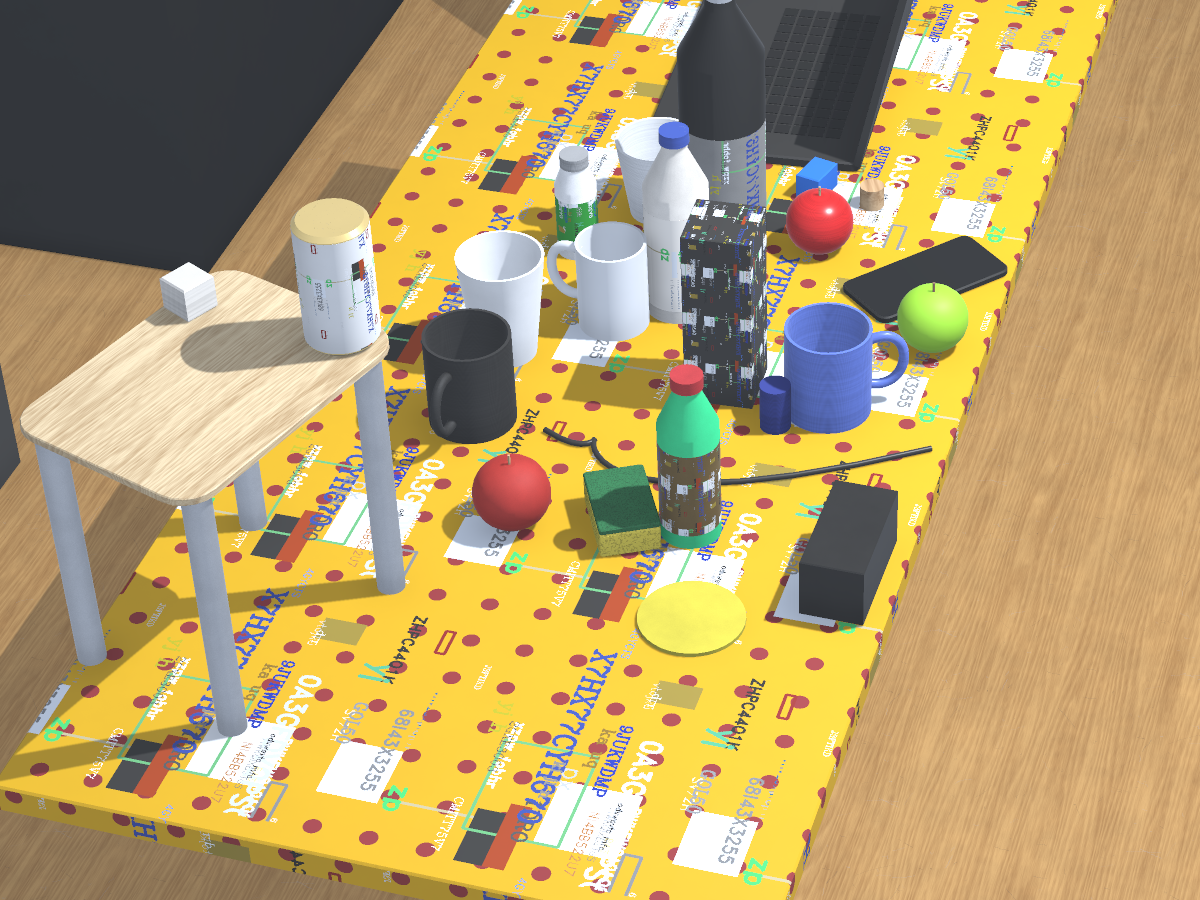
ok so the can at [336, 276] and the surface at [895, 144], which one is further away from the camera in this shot the surface at [895, 144]
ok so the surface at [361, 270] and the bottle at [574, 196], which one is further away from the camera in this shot the bottle at [574, 196]
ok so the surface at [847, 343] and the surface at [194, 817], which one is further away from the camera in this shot the surface at [847, 343]
